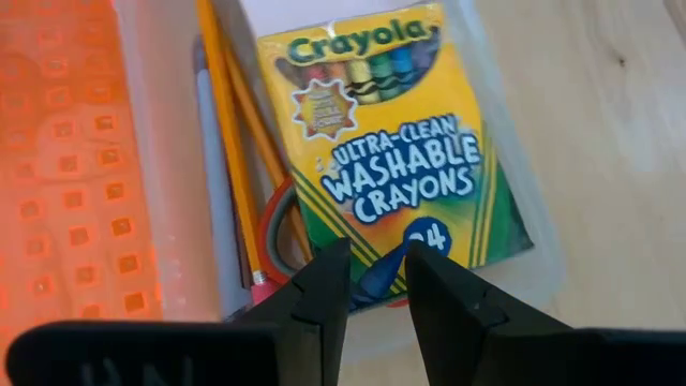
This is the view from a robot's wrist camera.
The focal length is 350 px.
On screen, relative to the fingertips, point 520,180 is higher.
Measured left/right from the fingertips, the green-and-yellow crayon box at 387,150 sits 0.3 cm to the right.
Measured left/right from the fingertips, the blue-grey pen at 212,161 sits 6.9 cm to the left.
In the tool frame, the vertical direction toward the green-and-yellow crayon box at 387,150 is up.
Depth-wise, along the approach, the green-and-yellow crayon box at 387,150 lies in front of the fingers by 1.6 cm.
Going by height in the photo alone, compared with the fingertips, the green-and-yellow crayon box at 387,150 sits higher.
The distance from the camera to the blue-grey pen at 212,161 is 15.3 cm.
